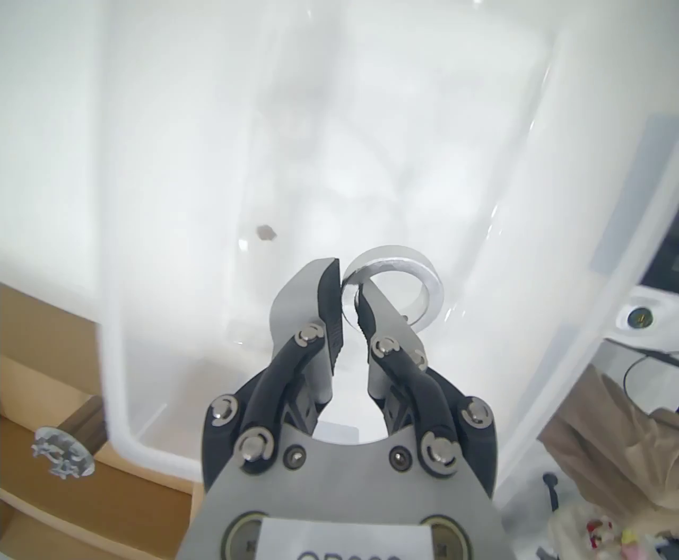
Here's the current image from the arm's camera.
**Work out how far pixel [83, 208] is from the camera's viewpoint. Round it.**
Close to 17 cm.

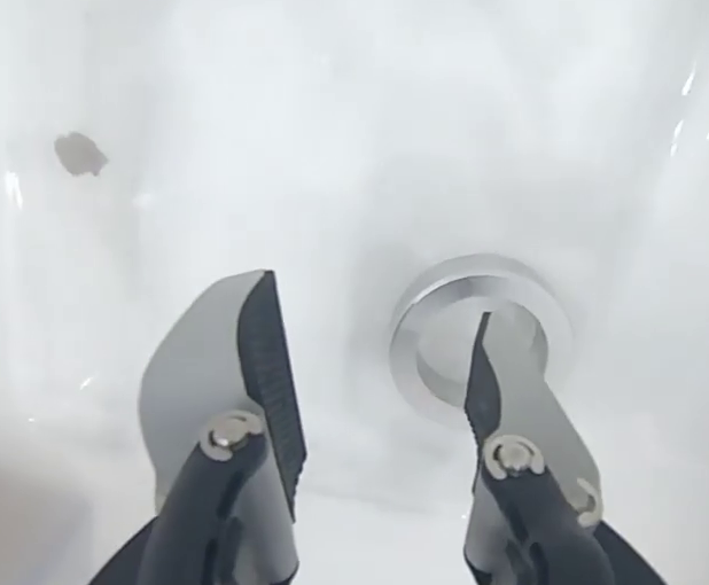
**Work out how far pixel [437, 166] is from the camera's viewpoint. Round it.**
Close to 14 cm.

